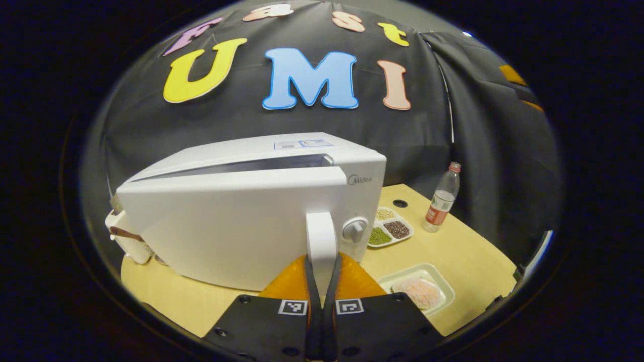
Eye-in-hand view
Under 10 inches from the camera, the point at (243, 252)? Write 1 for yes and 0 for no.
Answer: 1
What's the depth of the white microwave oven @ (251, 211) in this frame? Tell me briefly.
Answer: About 5.1 inches from the camera.
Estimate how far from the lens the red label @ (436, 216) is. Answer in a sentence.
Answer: It's 13.8 inches away.
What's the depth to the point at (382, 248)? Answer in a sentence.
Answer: It's about 14.0 inches away.
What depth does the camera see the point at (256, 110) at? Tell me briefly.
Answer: Roughly 18.0 inches.
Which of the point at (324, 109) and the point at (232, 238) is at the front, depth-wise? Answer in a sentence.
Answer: The point at (232, 238) is the nearer one.
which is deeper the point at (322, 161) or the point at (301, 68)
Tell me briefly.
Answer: The point at (301, 68), I'd say.
